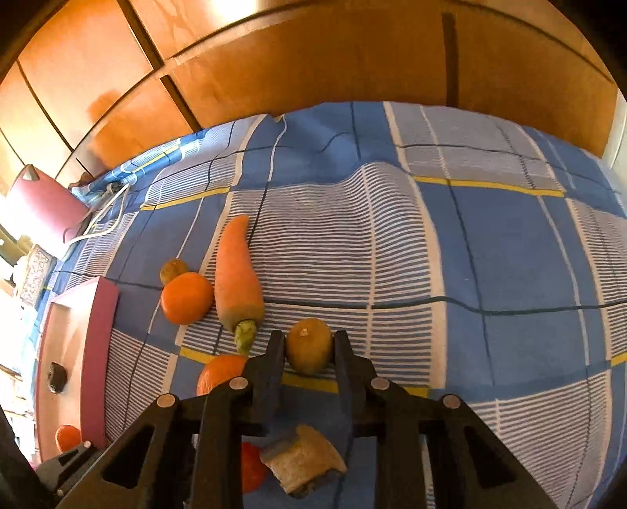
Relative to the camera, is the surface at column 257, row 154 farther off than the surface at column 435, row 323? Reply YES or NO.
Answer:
YES
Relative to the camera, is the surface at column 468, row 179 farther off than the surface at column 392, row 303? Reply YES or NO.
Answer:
YES
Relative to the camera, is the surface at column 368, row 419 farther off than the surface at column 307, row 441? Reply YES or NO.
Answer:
NO
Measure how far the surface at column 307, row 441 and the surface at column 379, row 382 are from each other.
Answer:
approx. 1.6 inches
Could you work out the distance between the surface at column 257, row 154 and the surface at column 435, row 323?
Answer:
approx. 8.5 inches
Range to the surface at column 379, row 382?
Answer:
approx. 2.9 inches
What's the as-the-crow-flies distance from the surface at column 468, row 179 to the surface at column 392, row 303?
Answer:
approx. 5.1 inches
